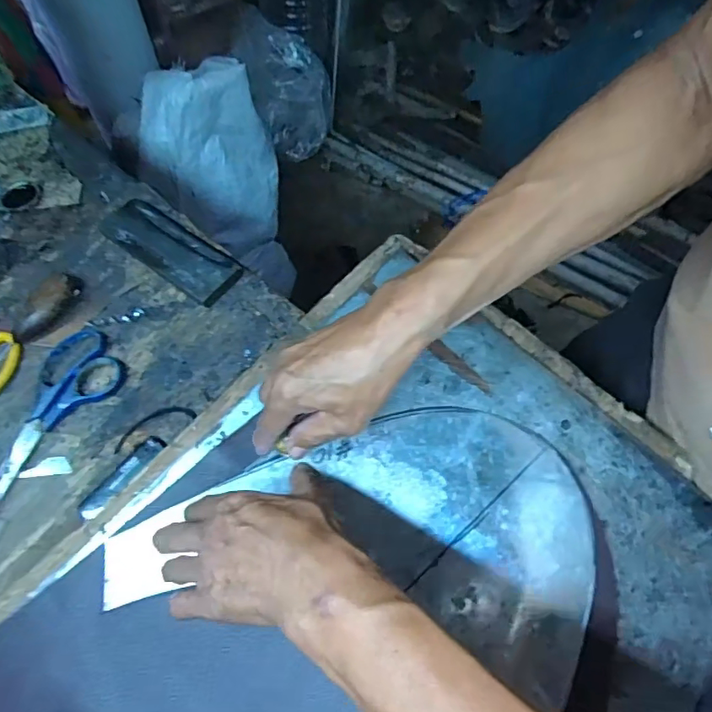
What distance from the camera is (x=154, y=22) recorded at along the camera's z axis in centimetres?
158.4

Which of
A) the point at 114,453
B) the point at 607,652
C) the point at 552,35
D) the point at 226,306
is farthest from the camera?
the point at 552,35

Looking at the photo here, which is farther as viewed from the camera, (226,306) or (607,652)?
(226,306)

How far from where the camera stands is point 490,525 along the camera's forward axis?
1.303 ft

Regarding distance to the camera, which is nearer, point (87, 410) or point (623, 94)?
point (623, 94)

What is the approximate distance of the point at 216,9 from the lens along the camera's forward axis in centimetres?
157.4

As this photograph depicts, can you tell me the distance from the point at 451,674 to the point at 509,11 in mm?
1591

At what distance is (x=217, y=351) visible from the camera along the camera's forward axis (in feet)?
1.615

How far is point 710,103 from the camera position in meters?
0.294

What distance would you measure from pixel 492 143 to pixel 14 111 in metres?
1.321

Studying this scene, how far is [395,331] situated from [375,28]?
161.1 cm

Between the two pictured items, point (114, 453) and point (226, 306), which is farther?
point (226, 306)

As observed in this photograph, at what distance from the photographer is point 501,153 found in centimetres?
160.8

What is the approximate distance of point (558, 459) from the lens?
0.412 metres

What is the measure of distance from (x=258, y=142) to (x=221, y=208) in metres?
0.154

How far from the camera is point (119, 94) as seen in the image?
5.409 feet

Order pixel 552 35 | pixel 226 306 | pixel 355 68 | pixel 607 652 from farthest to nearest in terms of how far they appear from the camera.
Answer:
pixel 355 68 > pixel 552 35 > pixel 226 306 > pixel 607 652

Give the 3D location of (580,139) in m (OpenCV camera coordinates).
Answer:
(0.131, -0.126, 0.313)

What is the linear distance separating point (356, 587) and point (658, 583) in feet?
0.826

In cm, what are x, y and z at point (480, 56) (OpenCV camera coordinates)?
(35.4, -85.4, 152.6)

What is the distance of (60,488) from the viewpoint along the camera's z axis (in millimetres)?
448

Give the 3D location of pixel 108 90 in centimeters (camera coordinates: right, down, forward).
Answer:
(-74.8, -80.2, 161.9)

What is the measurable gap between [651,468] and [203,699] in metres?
0.364
